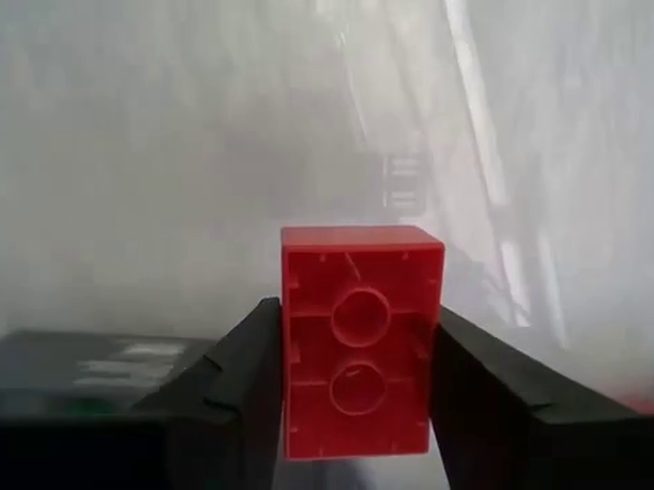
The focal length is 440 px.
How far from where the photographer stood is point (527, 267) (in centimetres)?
21.5

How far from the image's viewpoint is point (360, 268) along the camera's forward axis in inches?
3.42

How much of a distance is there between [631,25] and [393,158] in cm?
11.0

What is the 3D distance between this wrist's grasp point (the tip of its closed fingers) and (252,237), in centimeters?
10.9

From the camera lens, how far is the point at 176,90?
0.19 metres

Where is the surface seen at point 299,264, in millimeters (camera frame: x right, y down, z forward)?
(-6, 4, 86)

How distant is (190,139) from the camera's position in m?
0.20

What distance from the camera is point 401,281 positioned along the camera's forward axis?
88 millimetres

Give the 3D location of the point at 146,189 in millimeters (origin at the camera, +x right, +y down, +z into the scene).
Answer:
(-83, -25, 201)

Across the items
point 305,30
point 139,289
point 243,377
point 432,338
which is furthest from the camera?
point 139,289

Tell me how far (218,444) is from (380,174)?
6.46 inches

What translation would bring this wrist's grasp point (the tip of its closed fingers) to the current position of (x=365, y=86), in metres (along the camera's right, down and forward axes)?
(0.010, -0.086, 0.081)

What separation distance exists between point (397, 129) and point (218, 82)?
80 millimetres

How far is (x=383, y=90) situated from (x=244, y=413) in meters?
0.16

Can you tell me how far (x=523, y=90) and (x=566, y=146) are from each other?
0.03 m

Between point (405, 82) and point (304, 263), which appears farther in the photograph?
point (405, 82)

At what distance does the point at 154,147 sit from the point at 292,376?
14.5cm

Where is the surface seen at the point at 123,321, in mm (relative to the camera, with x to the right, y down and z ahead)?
(-102, 39, 218)

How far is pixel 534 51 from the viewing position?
188 mm

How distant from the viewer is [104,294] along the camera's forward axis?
21.5 centimetres

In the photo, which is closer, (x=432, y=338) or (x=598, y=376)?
(x=432, y=338)

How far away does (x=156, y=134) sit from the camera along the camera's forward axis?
0.19 metres

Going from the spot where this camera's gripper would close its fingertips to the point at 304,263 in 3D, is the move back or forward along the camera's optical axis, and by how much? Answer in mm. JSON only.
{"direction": "back", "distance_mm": 23}

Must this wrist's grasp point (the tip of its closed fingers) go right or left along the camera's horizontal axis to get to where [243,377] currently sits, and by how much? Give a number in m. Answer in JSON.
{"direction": "left", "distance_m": 0.019}

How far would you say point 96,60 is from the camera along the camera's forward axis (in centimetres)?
18.5

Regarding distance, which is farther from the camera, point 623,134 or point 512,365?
point 623,134

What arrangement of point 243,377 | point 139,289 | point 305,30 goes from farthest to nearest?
point 139,289, point 305,30, point 243,377
